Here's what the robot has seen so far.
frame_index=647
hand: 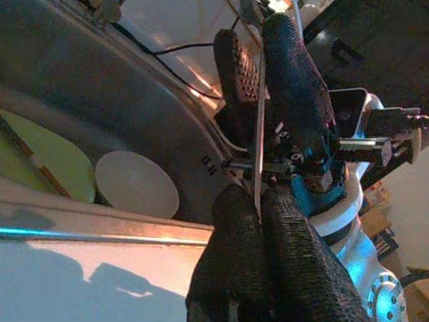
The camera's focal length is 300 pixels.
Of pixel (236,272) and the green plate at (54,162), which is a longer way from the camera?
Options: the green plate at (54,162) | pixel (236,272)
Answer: the green plate at (54,162)
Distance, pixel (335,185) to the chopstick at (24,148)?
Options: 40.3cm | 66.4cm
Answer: 40.3cm
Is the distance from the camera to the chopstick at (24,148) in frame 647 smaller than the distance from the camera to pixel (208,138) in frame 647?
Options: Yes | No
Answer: Yes
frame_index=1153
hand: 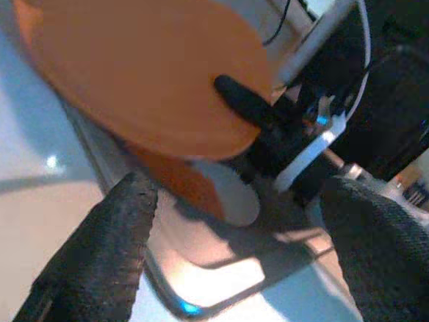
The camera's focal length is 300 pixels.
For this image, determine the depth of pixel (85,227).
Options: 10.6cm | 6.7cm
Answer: 6.7cm
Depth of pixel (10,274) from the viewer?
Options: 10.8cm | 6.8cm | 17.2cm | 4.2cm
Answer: 10.8cm
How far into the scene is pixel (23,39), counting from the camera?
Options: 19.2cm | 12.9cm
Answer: 19.2cm
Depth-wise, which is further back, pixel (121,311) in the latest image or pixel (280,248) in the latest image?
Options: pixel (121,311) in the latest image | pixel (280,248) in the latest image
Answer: pixel (280,248) in the latest image
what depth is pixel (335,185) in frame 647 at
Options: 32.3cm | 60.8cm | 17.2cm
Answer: 17.2cm
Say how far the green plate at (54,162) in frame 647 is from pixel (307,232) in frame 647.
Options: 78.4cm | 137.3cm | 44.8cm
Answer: 44.8cm
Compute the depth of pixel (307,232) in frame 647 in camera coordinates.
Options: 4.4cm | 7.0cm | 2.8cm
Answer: 7.0cm
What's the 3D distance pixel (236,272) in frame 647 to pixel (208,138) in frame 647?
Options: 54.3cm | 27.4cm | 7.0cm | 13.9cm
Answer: 54.3cm
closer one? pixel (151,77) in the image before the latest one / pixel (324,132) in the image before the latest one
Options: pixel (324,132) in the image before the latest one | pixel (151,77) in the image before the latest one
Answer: pixel (324,132) in the image before the latest one
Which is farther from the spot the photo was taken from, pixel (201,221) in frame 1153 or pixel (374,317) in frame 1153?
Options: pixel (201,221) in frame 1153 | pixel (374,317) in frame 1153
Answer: pixel (201,221) in frame 1153
